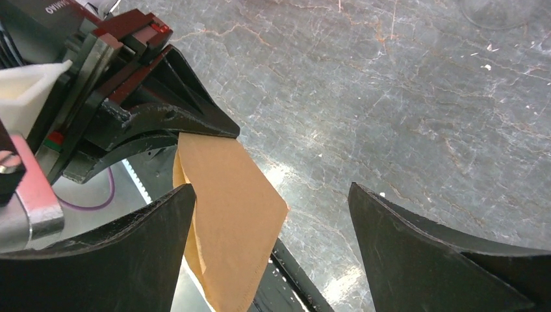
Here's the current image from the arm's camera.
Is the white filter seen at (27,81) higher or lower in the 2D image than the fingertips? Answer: Higher.
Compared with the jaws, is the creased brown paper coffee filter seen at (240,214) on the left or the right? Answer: Left.
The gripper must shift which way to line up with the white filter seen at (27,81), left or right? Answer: Left.
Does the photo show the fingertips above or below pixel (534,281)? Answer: Above.
